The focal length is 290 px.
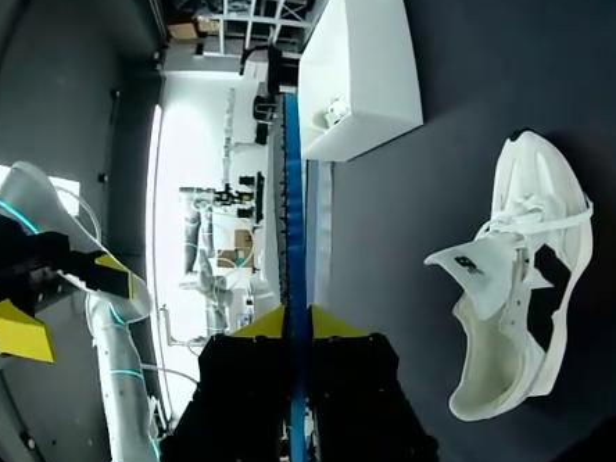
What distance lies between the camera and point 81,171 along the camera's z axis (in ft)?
10.05

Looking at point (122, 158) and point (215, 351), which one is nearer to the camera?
point (215, 351)

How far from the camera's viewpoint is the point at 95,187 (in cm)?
350.5

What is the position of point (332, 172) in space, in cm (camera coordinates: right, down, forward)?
(7.8, -18.5, 91.3)

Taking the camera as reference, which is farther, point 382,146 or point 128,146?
point 128,146

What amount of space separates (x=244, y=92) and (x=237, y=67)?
603mm

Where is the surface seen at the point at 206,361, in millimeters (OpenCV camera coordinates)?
(-26, 35, 67)

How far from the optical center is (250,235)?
424.9 centimetres

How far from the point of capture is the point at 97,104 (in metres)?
3.14

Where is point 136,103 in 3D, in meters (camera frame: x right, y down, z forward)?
(-2.830, -2.035, 3.851)

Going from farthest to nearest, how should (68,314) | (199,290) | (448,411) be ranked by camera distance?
(68,314) > (199,290) > (448,411)

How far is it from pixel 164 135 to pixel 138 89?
1.01 metres

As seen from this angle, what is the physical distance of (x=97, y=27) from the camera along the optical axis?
2442 mm

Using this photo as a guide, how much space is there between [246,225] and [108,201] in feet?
7.82

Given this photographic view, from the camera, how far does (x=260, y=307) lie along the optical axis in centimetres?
444.1

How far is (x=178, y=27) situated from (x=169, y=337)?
4.29 meters

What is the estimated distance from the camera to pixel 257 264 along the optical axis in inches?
173.38

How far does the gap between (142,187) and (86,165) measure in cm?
103.9

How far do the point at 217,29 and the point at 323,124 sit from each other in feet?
13.58

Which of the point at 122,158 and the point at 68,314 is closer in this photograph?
the point at 68,314

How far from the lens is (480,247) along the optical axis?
205 millimetres

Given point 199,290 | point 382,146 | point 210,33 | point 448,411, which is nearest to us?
point 448,411

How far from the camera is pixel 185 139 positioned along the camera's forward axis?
404.0 cm
